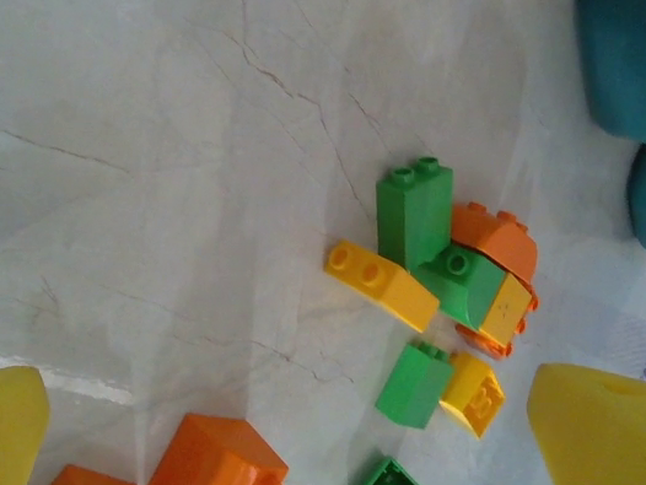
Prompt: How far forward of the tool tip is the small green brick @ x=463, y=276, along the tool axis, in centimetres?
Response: 11.0

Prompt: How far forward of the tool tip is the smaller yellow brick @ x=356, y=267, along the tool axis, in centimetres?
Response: 8.6

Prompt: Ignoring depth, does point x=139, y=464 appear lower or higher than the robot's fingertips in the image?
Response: Lower

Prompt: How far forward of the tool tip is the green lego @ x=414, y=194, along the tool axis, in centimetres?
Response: 10.8

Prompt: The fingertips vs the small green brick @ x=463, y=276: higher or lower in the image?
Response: Lower

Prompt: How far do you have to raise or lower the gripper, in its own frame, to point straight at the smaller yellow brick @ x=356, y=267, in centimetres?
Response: 2.8 down

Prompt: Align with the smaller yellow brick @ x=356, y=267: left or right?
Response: right

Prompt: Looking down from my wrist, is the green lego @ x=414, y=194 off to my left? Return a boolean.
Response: False

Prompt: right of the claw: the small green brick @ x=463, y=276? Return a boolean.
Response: True

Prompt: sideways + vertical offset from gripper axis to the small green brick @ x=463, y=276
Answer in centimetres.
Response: 7.9 right and 4.8 down

